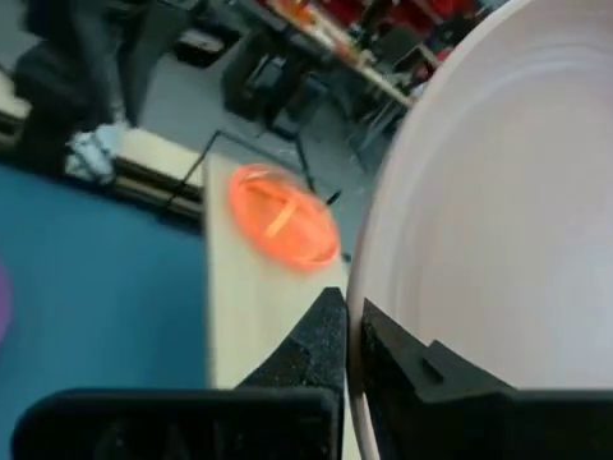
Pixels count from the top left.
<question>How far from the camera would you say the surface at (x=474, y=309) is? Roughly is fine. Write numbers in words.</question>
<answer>five inches</answer>
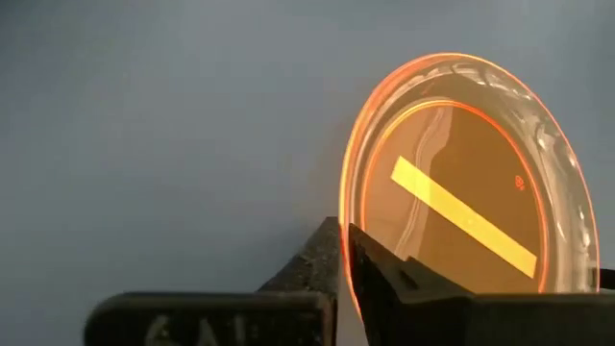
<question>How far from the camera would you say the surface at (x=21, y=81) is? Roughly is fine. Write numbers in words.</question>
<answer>three inches</answer>
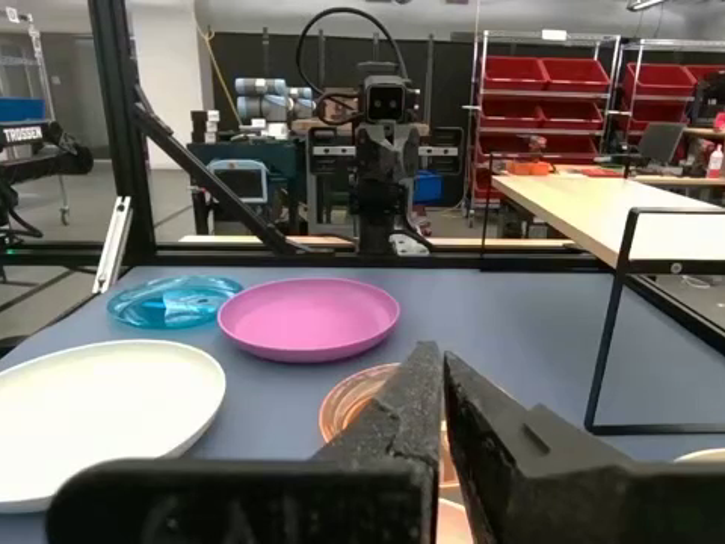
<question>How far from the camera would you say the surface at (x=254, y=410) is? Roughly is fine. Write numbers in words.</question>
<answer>sixteen inches</answer>
